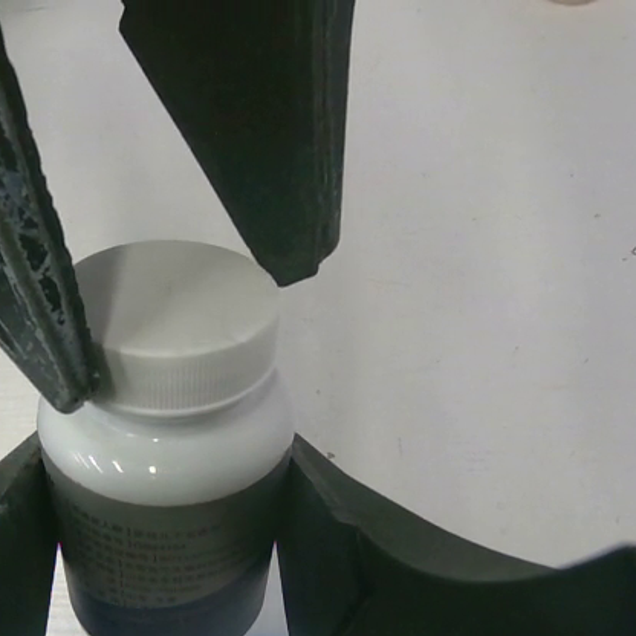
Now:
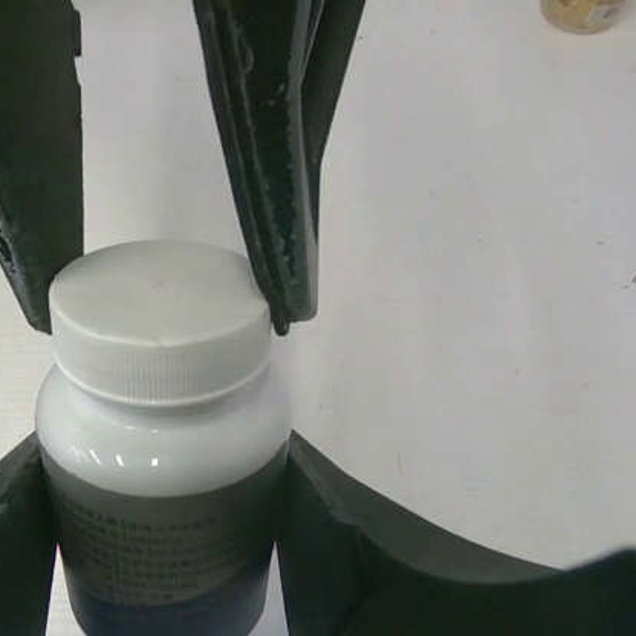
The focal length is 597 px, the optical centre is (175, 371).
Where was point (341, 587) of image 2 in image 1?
on the gripper
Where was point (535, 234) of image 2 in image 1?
[530, 210]
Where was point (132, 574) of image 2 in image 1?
moved
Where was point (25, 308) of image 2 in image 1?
moved
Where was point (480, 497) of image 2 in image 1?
[482, 477]
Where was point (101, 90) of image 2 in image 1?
[88, 85]
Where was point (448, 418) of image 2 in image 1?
[447, 399]
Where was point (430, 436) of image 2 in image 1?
[429, 418]
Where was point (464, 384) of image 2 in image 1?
[462, 364]
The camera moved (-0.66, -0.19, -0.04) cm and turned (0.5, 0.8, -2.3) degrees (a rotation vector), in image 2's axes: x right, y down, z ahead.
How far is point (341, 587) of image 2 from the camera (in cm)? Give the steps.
In image 1: it moves with the camera, so can't triangulate
Depth by eye ≈ 8.7 cm
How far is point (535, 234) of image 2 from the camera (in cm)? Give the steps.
In image 1: (530, 210)
Lens distortion: small
Without the rotation = (530, 210) rotated by (-0.5, -0.8, 2.3) degrees = (524, 231)
Shift in x = 524 − 535 = -11 px
Pixels from centre = 524 − 175 = 349 px
Depth = (focal length × move right − pixels from centre × move ahead) ÷ shift = (597 × (-0.66) − 349 × (-0.04)) ÷ (-11) = (-394.02 − (-13.96)) ÷ (-11) = -380.06 ÷ (-11) = 34.6 cm
